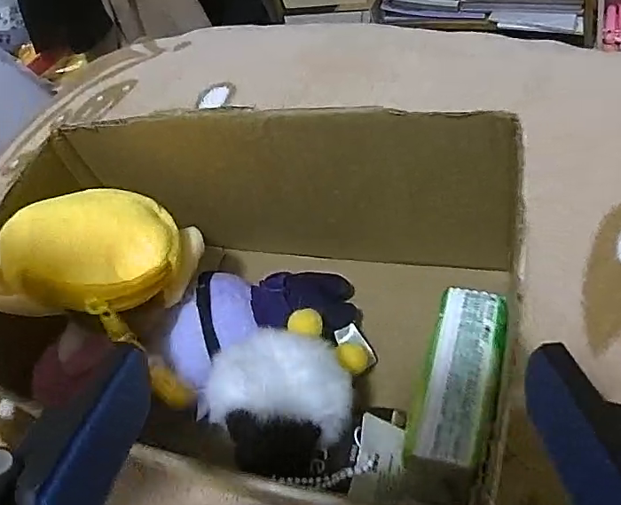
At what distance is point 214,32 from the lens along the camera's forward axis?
567 millimetres

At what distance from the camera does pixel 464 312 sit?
208 mm

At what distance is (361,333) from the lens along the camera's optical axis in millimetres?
276

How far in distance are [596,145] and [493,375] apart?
21.3 centimetres

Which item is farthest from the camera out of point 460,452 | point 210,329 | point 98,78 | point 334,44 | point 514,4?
point 514,4

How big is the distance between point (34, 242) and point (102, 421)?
5.96 inches

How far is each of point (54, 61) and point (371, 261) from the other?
3.670ft

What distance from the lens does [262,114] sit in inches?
9.09

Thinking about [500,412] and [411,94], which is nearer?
[500,412]

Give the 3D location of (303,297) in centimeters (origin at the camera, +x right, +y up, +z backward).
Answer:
(-0.3, -2.2, -26.9)

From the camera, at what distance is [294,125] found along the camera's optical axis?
0.23 meters

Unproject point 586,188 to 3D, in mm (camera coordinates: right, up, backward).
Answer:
(167, 36, -301)

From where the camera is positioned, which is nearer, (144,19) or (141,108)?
(141,108)

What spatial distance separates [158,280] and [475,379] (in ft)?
0.45

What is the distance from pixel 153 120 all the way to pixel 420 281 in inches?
6.30

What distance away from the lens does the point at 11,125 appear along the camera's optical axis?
1248 mm

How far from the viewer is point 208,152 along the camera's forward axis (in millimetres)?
261

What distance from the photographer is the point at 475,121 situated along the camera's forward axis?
0.20 metres

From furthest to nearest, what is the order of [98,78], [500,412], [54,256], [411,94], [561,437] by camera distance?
[98,78] → [411,94] → [54,256] → [500,412] → [561,437]

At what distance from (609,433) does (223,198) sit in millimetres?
240

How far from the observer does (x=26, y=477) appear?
73mm

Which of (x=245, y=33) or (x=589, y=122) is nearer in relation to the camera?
(x=589, y=122)

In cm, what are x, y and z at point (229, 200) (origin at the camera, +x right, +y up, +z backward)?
(-4.4, 2.8, -29.1)
